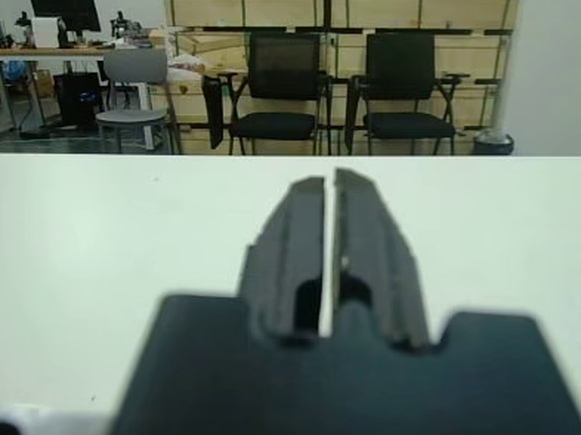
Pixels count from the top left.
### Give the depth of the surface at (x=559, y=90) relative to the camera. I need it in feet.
6.1

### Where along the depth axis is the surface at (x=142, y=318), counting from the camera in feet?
1.0

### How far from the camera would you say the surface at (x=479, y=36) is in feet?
6.5

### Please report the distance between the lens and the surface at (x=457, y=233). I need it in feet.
1.3

